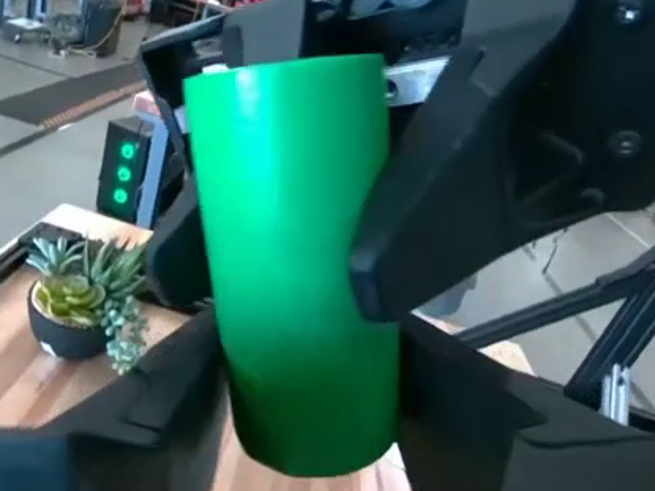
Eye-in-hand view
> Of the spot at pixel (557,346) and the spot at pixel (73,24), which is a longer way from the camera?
spot at pixel (73,24)
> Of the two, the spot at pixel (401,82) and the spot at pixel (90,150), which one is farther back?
spot at pixel (90,150)
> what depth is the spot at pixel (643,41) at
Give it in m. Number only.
0.10
